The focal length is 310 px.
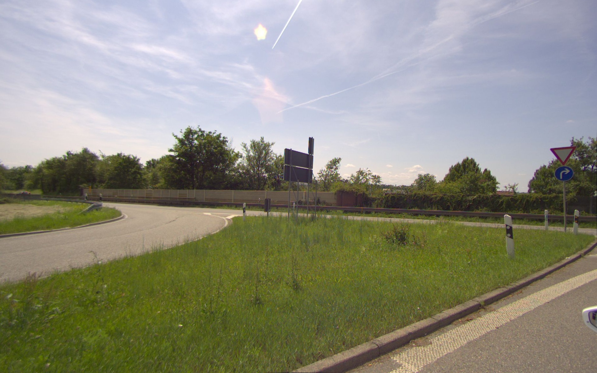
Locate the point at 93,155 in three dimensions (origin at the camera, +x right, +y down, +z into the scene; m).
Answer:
(-43.84, -6.79, 64.79)

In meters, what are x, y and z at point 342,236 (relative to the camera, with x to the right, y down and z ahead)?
(1.24, 1.36, 9.10)

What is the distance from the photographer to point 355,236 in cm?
964

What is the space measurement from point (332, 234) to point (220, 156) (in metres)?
35.3

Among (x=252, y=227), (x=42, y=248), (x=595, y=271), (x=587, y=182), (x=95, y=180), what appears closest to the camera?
(x=595, y=271)

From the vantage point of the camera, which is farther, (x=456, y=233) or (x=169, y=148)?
(x=169, y=148)

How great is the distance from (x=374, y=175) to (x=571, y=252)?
2914 cm

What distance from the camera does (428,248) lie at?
7081 millimetres

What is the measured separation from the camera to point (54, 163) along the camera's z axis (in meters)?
68.2

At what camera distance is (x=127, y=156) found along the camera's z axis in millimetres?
57715

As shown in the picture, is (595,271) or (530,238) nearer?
(595,271)

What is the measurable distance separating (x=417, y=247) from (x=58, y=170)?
88.5 m

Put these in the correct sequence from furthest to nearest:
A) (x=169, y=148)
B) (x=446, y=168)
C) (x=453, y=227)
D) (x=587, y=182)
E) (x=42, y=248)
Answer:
(x=446, y=168) → (x=169, y=148) → (x=587, y=182) → (x=453, y=227) → (x=42, y=248)

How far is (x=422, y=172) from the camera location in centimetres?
5243

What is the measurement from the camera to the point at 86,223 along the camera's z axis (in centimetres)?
1336

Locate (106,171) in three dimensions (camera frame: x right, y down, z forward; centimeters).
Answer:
(-3597, -314, 5660)

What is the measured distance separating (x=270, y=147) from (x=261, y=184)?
5.40 meters

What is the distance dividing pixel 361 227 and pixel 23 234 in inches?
459

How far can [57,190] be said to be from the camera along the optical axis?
7185 centimetres

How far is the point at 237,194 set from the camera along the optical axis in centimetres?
3728

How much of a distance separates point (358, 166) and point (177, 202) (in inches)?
983

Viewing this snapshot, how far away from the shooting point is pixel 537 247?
7311 mm
